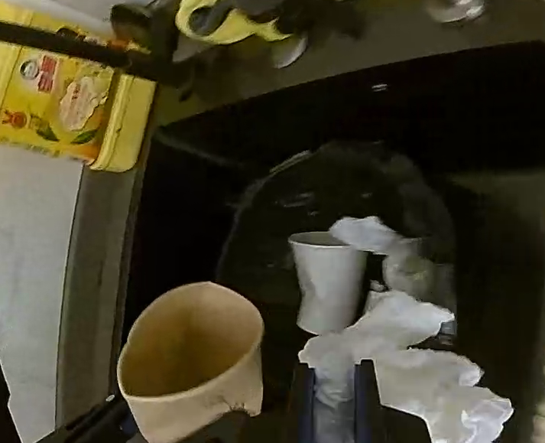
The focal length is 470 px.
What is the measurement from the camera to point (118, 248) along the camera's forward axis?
506 mm

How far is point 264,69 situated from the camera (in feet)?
1.193

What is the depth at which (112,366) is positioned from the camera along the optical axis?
477mm

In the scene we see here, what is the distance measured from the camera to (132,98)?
1.594 feet

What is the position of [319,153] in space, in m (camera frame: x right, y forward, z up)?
(0.036, 0.372, 0.054)

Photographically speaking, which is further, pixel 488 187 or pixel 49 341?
pixel 49 341

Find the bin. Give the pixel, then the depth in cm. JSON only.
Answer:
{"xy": [404, 202], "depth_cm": 29.7}

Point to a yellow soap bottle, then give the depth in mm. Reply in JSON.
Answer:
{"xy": [60, 92], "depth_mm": 434}

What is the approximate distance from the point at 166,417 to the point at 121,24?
1.173 feet

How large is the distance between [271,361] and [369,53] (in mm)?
292

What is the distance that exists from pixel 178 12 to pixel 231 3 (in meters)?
0.075

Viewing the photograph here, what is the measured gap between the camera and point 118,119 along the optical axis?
0.474m

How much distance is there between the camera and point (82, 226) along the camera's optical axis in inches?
20.43

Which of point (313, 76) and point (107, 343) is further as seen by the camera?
point (107, 343)

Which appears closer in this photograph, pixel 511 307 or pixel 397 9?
pixel 397 9

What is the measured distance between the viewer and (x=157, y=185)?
1.624ft

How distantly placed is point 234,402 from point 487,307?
262mm

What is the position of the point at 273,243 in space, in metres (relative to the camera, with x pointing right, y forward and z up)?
(0.001, 0.467, -0.022)

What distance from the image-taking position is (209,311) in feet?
0.765

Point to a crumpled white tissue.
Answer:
(427, 390)
